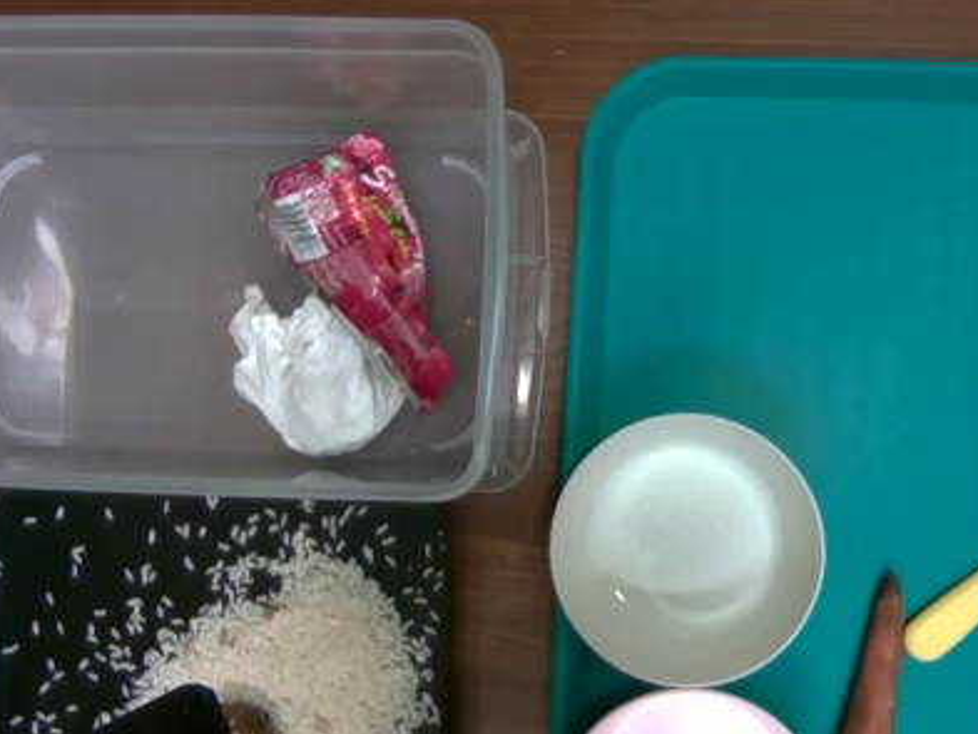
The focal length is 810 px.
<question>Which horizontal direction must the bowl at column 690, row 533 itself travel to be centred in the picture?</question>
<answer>left</answer>
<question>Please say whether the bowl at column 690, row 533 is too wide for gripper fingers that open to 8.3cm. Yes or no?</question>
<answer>yes</answer>
